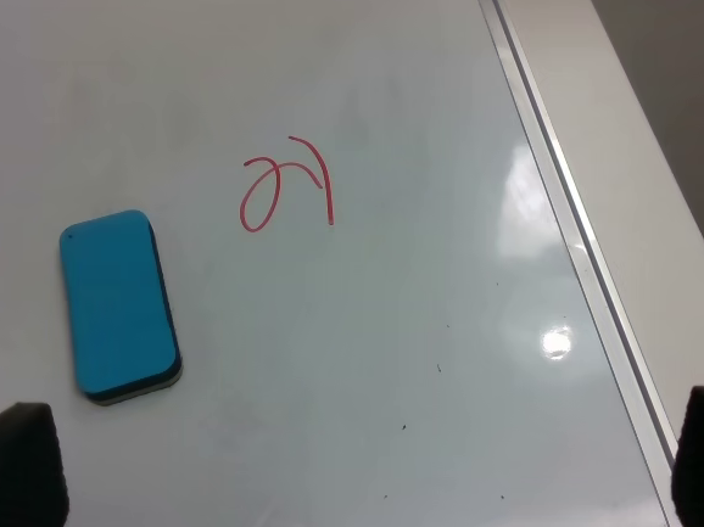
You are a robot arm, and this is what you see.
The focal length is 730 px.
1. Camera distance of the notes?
About 45.8 cm.
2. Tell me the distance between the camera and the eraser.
About 39.8 cm.
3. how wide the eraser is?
About 5.2 cm.
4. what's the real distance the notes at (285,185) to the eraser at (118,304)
About 12.7 cm.
